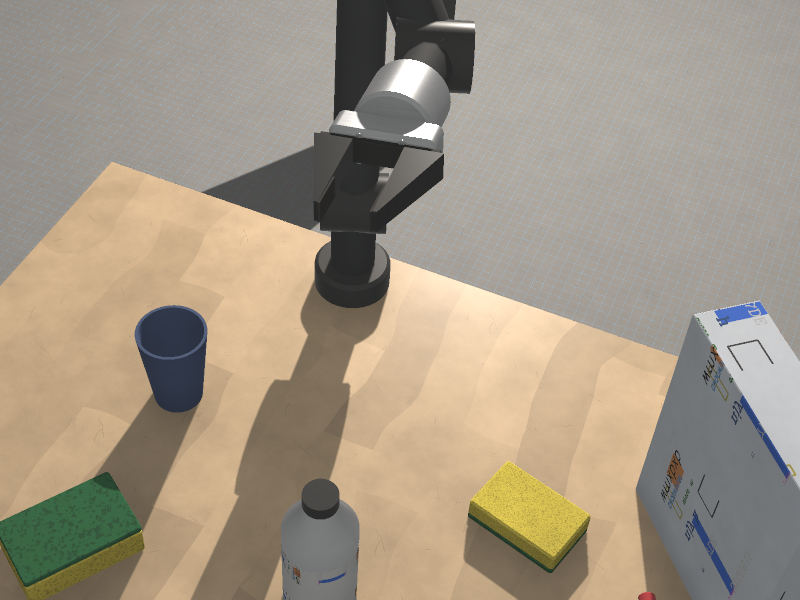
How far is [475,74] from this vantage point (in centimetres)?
285.2

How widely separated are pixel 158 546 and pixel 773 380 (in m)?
0.555

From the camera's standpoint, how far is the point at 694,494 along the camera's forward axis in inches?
43.30

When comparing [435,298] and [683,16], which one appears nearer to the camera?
[435,298]

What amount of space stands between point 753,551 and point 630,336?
1350mm

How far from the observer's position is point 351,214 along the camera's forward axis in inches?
50.09

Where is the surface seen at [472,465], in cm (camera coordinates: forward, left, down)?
(123.4, -7.0, 15.9)

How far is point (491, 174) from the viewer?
8.631 ft

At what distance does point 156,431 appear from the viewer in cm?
124.2

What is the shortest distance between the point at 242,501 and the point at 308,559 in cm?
18.3

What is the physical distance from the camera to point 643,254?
98.28 inches

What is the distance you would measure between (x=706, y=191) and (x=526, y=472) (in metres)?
1.562

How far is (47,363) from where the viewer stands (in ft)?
4.238

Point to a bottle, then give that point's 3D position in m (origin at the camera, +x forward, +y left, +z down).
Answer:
(320, 546), at (1.023, 0.063, 0.196)

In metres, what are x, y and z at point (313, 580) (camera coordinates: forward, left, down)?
(1.048, 0.071, 0.229)

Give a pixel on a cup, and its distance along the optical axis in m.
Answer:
(173, 339), 1.253 m

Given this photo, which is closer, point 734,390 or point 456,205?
point 734,390

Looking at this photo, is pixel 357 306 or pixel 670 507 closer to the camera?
pixel 670 507

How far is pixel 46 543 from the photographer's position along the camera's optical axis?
3.646 ft
